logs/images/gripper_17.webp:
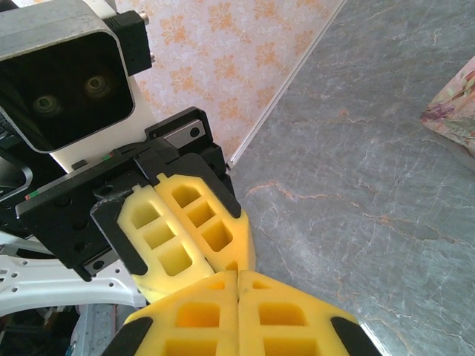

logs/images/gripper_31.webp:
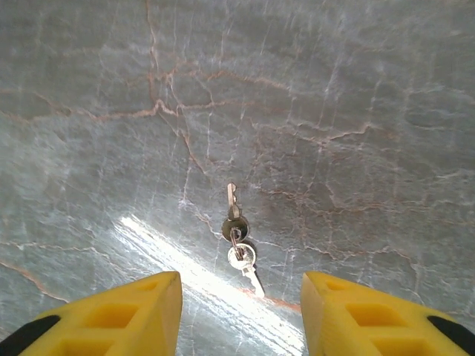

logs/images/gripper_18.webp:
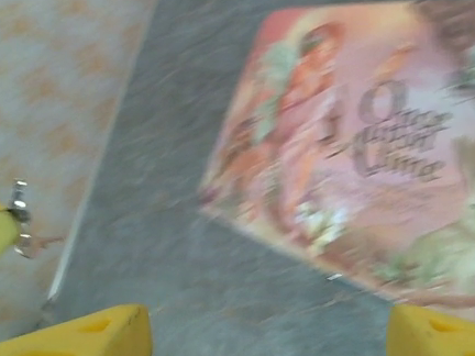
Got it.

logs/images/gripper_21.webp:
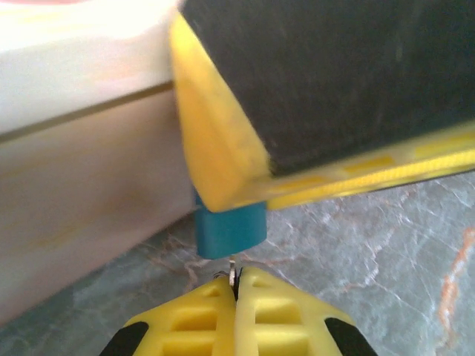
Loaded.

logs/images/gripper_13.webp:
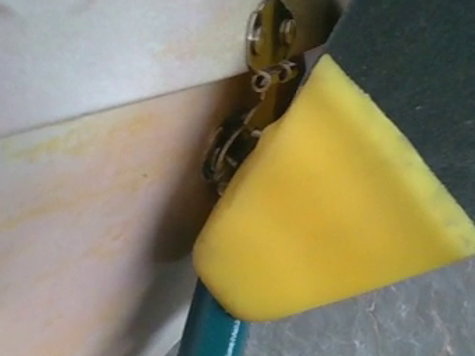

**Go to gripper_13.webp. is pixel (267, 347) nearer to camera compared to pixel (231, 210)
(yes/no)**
No.

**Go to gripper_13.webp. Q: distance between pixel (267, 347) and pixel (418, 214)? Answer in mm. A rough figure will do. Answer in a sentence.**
The direct distance between pixel (267, 347) and pixel (418, 214) works out to 217 millimeters.

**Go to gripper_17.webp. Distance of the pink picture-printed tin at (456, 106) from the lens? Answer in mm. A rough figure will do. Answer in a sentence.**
The camera is separated from the pink picture-printed tin at (456, 106) by 224 millimeters.

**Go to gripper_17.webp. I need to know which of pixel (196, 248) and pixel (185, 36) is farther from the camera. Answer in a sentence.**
Between pixel (196, 248) and pixel (185, 36), the one lying at greater depth is pixel (185, 36).

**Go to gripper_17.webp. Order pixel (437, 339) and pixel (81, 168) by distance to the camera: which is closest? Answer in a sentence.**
In the depth comparison of pixel (437, 339) and pixel (81, 168), the closer one is pixel (81, 168).

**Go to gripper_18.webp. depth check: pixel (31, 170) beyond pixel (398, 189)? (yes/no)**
Yes.

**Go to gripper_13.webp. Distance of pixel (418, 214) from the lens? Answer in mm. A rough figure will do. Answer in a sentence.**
Pixel (418, 214) has a depth from the camera of 78 millimeters.

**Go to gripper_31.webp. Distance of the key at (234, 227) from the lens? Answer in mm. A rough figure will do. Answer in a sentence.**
The z-distance from the camera to the key at (234, 227) is 150 millimeters.

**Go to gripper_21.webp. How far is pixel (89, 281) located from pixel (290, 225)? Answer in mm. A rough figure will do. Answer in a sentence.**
As the crow flies, pixel (89, 281) to pixel (290, 225) is 90 millimeters.

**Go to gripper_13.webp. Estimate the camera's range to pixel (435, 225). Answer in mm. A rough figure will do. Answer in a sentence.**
Pixel (435, 225) appears at a camera distance of 78 millimeters.

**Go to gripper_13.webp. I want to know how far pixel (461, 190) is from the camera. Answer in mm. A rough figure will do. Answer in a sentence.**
Pixel (461, 190) lies at roughly 80 millimeters from the camera.

